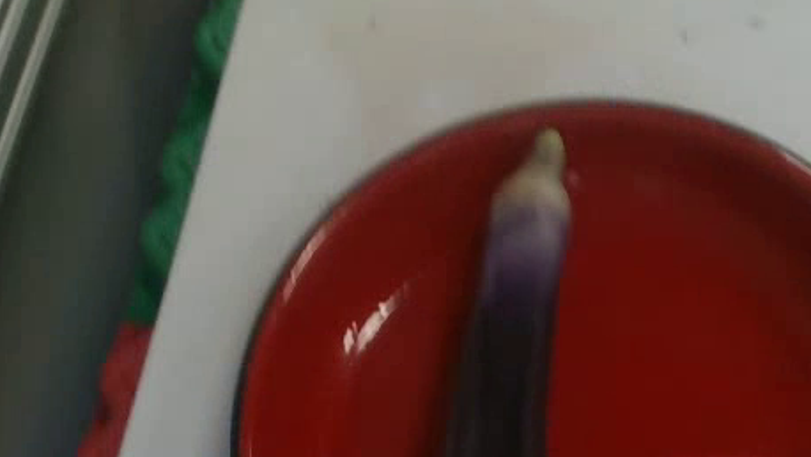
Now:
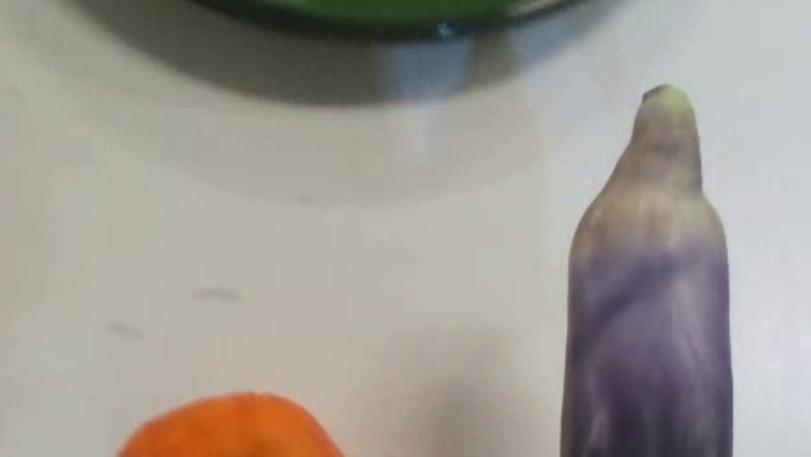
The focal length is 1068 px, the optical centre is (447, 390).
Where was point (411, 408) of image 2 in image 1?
out of view
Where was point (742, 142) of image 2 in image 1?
out of view
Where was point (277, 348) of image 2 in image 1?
out of view
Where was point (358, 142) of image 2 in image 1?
out of view
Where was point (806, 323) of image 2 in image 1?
out of view
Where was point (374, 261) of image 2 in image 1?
out of view
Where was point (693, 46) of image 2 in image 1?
out of view
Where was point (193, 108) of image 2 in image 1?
out of view
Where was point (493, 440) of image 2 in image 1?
out of view
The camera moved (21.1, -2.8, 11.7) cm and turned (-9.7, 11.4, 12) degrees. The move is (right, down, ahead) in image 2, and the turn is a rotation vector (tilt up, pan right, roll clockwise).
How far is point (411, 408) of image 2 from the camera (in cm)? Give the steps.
Same point in image 1: out of view, so can't triangulate
Depth by eye ≈ 29.3 cm
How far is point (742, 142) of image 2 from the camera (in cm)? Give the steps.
Same point in image 1: out of view, so can't triangulate
Depth by eye ≈ 31.8 cm
